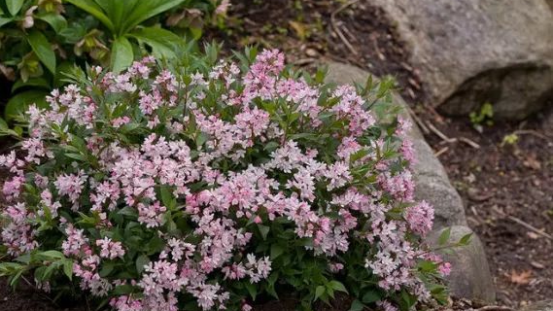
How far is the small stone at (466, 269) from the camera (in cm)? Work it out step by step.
Edge pixels: (452, 225), (486, 304)
Physical span ≈ 34.8 cm
Apparent span = √((486 - 452)² + (304 - 225)²) = 86 px
Focal length ≈ 900 px
Depth = focal length × physical span / apparent span = 900 × 34.8 / 86 = 364.2 cm
